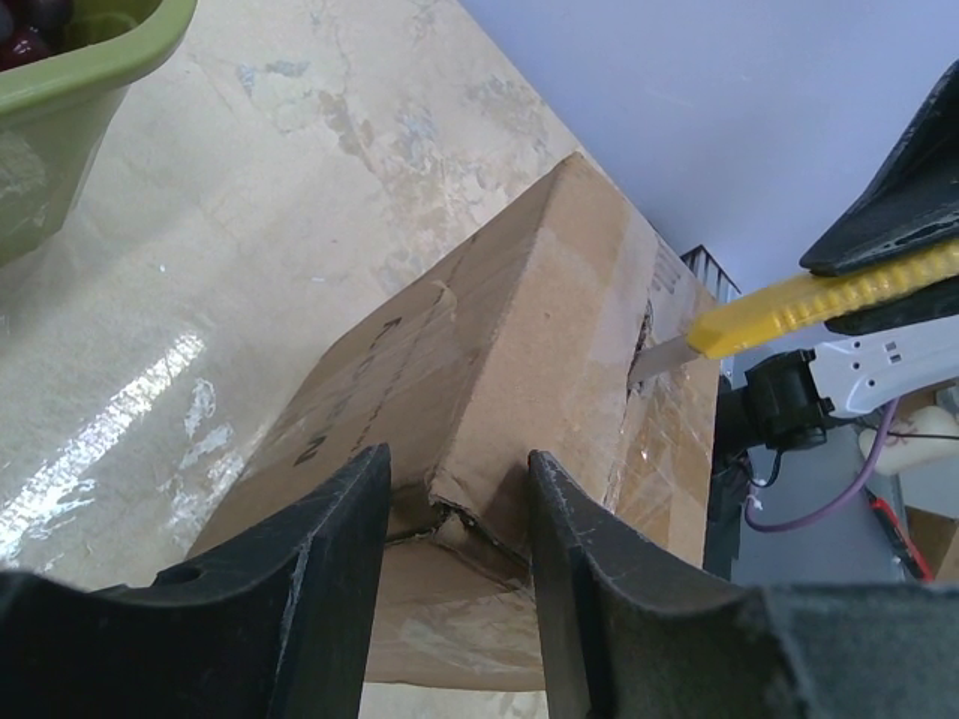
how far ahead of the gripper tips is the box at pixel x=498, y=360 along its axis
(in centimetres) Digits only.
2.5
How far forward until the jaws are level with the yellow utility knife (centimetres)? Digits only.
3.9
Give the distance from the end effector fingertips to the fruit bin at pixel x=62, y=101. (in centimetres) Digits only.
15.2
Need to know: does aligning with the box at pixel x=498, y=360 require a leftward move of the jaws?
no
Where is the yellow utility knife left-right relative to the gripper fingers, and how far (centimetres)? Digits only. Use signs: + is right.
9.6
